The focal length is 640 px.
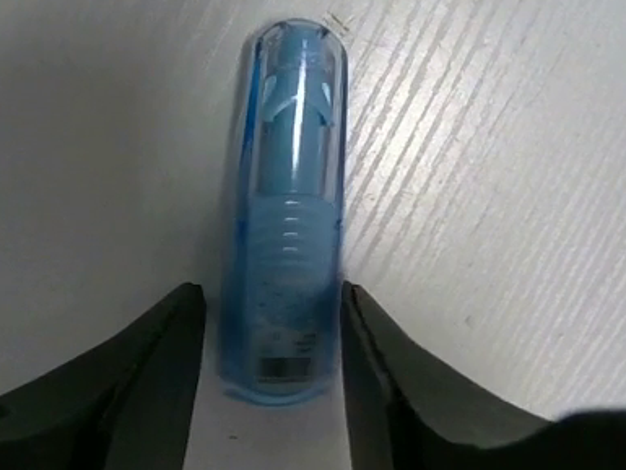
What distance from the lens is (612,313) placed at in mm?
164

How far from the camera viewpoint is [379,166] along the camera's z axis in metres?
0.150

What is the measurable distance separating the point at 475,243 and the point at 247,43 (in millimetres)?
72

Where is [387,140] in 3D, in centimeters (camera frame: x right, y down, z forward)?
(1.7, -2.2, 14.9)

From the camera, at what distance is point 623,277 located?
162 millimetres

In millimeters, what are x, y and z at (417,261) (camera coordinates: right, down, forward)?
(25, 6, 155)

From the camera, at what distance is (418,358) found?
0.101 meters

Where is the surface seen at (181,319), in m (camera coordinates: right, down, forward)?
(-0.025, 0.016, 0.121)

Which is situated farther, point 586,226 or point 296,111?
point 586,226

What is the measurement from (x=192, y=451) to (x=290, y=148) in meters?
0.080

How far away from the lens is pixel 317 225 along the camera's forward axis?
0.140 meters

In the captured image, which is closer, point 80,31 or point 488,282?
point 80,31

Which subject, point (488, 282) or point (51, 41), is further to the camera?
point (488, 282)

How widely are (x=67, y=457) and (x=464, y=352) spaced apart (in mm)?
118

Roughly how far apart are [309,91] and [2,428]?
0.093 m

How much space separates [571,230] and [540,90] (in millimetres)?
35

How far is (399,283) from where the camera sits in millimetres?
156

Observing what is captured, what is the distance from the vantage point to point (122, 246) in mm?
146

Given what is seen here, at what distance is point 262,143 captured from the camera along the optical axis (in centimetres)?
13.7

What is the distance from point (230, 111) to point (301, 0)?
0.029 meters

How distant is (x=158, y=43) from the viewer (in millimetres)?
139
